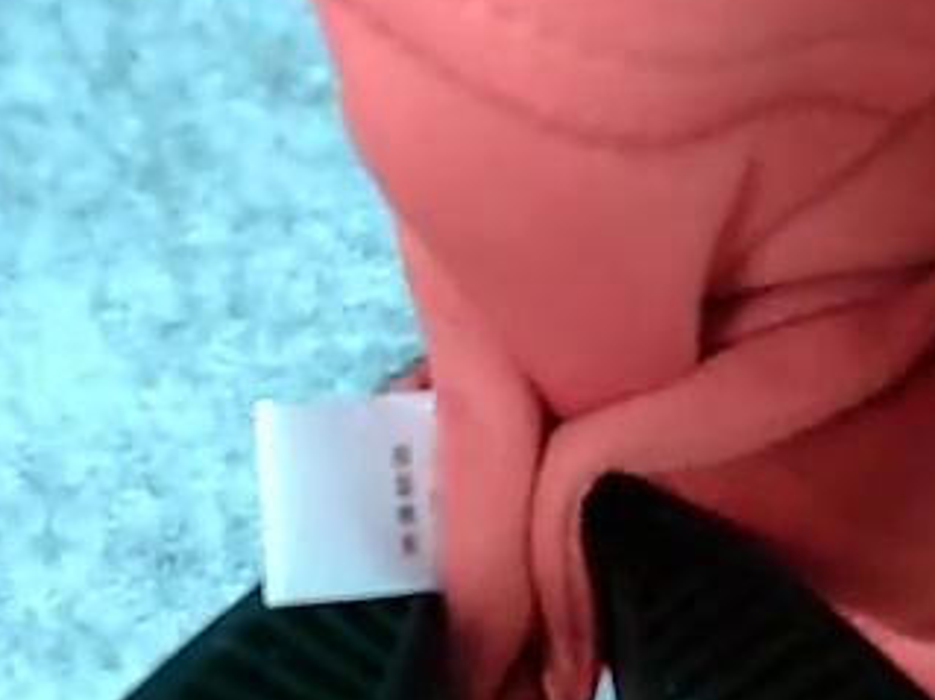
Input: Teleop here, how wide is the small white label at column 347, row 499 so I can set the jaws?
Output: 0.014 metres
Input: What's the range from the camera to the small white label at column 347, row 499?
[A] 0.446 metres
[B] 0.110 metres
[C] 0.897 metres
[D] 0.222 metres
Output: [B] 0.110 metres
